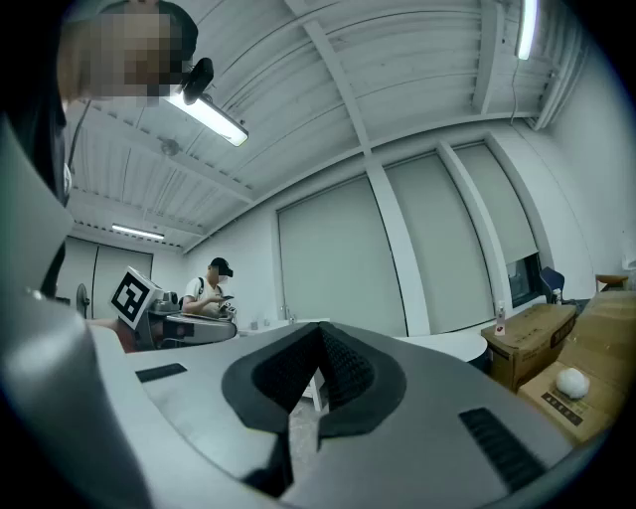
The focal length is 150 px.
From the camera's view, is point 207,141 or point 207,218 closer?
point 207,141

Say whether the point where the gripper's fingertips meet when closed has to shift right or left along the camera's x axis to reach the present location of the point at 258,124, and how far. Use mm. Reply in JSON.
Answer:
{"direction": "left", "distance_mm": 664}

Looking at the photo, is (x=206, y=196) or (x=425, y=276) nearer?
(x=425, y=276)

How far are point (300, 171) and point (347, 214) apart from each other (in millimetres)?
925

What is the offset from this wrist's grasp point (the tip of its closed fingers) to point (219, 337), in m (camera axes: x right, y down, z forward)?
(-0.124, 0.063, 0.056)

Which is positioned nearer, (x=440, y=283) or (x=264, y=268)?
(x=440, y=283)

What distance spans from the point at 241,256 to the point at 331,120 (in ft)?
8.586

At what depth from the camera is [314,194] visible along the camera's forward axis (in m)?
2.287

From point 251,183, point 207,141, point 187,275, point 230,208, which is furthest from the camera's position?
point 187,275

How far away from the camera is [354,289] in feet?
5.917

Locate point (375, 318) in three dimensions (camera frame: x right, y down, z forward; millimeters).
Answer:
(692, 811, 1627)

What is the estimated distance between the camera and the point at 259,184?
2.358 metres

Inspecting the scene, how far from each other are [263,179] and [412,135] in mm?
2311

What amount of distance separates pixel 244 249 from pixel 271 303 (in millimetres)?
1186

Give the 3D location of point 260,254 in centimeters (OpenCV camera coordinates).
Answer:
(-94.3, 7.5, 242.1)

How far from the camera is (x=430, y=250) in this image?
1.463m

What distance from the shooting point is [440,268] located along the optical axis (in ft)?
4.545

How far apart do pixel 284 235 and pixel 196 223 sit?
2500 millimetres

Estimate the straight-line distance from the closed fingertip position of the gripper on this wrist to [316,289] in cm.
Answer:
199.5

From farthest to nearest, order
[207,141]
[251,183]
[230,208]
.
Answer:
[230,208]
[251,183]
[207,141]

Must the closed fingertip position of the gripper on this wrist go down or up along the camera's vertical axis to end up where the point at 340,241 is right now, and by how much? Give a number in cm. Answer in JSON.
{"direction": "up", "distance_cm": 18.1}

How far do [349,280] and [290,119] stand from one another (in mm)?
2071

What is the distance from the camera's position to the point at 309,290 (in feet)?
6.858

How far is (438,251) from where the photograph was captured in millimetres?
1419

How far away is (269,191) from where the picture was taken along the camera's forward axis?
2.282 metres

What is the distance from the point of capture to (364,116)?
4.606 ft

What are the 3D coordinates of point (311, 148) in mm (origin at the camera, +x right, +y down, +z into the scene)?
(-76, -1410, 1837)
